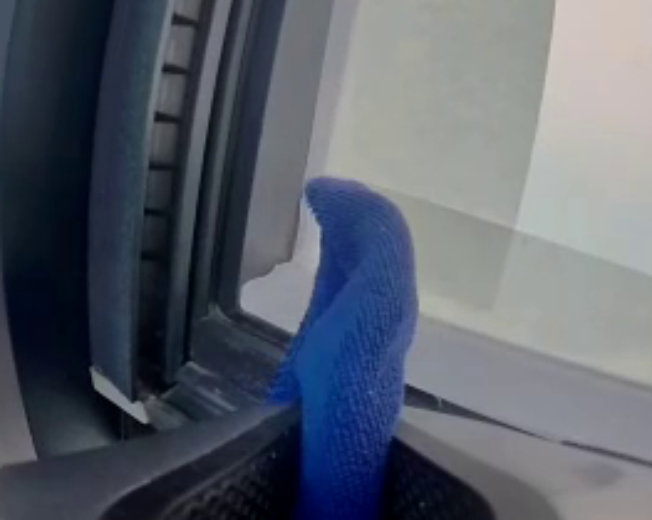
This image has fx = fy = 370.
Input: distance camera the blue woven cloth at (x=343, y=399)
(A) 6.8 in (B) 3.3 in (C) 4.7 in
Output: (B)
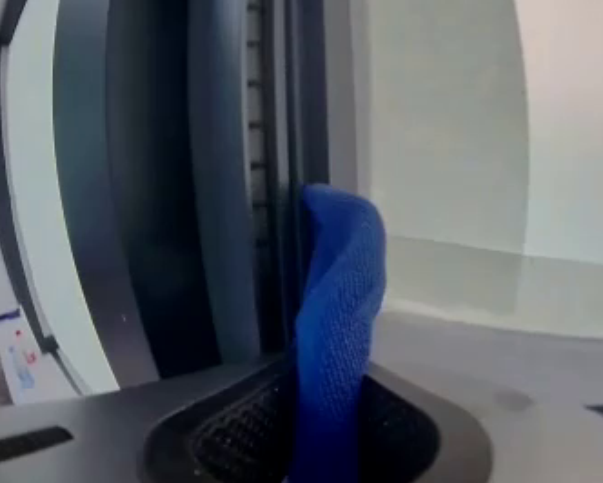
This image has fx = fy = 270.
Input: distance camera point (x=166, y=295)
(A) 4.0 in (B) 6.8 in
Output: (A)
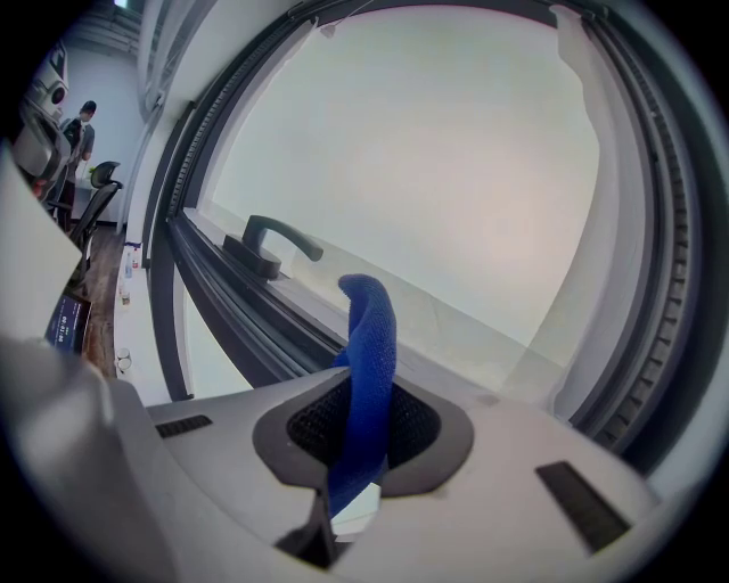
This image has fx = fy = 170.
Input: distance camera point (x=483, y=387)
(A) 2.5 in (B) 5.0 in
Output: (B)
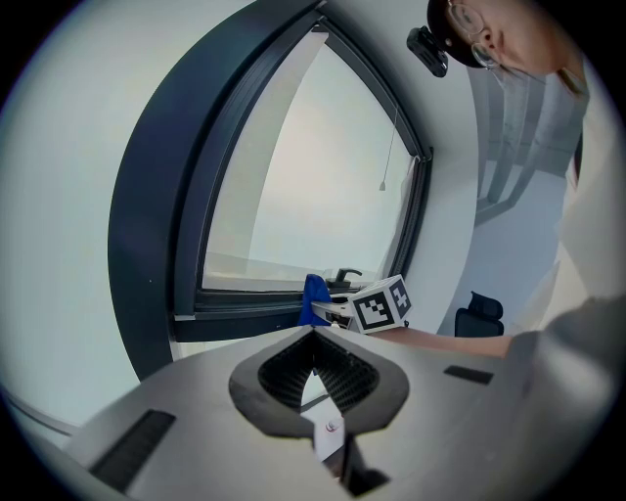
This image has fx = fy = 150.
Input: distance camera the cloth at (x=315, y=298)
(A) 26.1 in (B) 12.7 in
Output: (B)
